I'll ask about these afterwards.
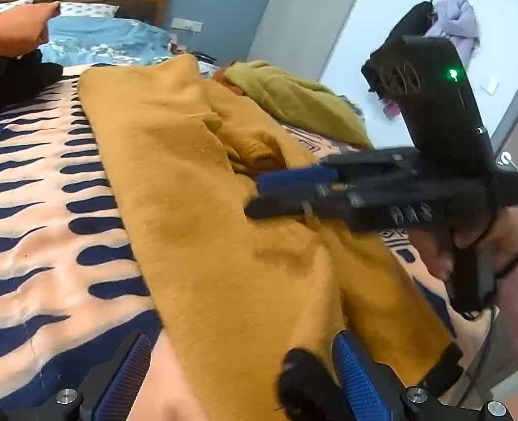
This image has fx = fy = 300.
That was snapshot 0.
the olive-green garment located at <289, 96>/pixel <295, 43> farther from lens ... Pixel <295, 43>.
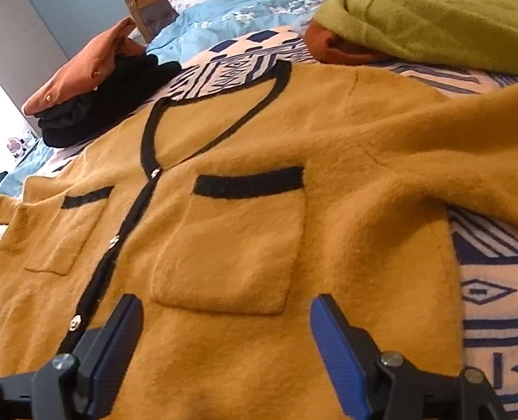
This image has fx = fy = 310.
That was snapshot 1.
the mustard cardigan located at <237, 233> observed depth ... 7.2 inches.
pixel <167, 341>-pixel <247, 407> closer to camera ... Pixel <247, 407>.
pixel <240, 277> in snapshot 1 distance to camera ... 6.2 inches.
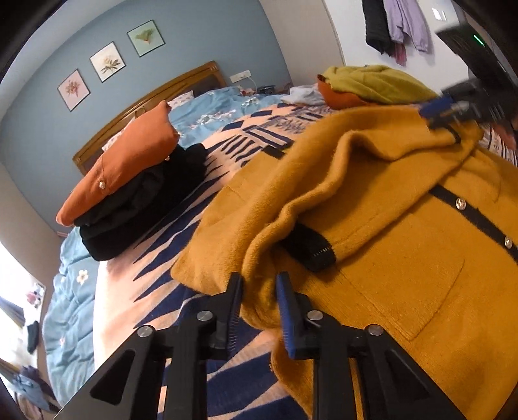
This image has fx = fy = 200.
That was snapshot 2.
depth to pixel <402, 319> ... 3.6 inches.
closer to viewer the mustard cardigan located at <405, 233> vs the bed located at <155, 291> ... The mustard cardigan.
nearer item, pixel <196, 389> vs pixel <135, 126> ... Pixel <196, 389>.
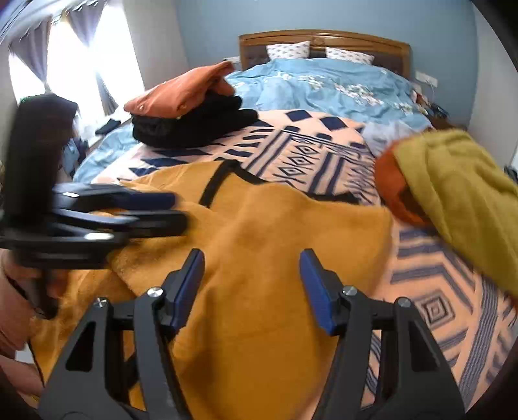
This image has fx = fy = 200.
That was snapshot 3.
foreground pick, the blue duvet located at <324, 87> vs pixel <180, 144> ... Pixel <180, 144>.
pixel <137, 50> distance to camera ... 63.4 inches.
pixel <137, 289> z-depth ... 5.7 inches.
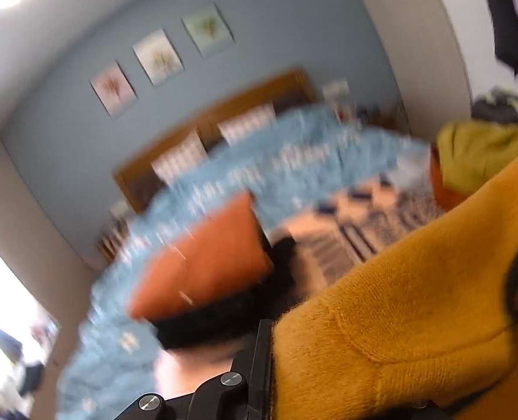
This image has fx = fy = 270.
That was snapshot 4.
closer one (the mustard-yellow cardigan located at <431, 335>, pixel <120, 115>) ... The mustard-yellow cardigan located at <431, 335>.
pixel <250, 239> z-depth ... 15.4 inches.
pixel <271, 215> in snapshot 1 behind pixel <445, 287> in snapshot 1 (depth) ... 2.5 inches.
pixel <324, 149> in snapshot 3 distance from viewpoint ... 12.4 inches.
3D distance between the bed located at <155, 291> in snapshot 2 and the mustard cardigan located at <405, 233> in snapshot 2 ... 10.3 inches.
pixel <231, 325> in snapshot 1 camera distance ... 5.6 inches.
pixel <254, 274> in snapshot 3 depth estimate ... 4.9 inches.
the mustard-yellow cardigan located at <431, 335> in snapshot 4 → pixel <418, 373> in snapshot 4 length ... 0.6 inches.
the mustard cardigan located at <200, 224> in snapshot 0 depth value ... 8.1 inches.
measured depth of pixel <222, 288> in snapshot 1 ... 6.1 inches.
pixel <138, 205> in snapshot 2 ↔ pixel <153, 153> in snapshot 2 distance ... 3.3 inches.
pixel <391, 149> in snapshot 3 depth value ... 8.9 inches.
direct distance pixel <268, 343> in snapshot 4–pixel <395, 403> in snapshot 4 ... 1.9 inches.
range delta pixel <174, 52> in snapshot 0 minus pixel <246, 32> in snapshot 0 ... -13.2 inches.
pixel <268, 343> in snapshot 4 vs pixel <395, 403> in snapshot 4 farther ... Pixel <268, 343> in snapshot 4.
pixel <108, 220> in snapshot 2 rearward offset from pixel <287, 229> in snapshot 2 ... 4.3 inches.
